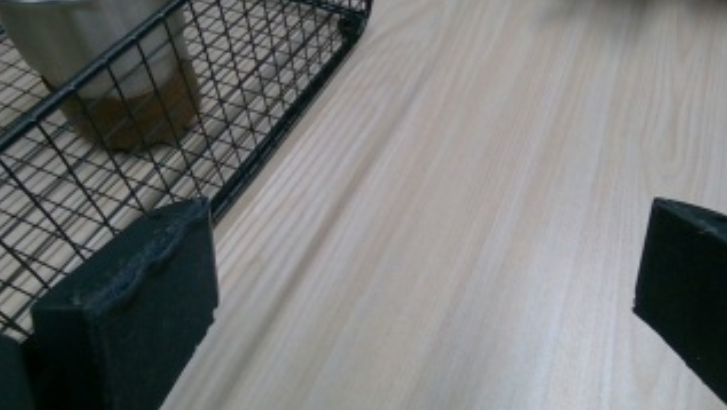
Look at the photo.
Question: At which pixel can you see the cup, and how far away, in centimeters?
Answer: (x=86, y=17), 18.7 centimetres

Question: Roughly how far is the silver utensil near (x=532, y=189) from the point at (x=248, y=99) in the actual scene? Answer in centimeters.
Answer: not in this picture

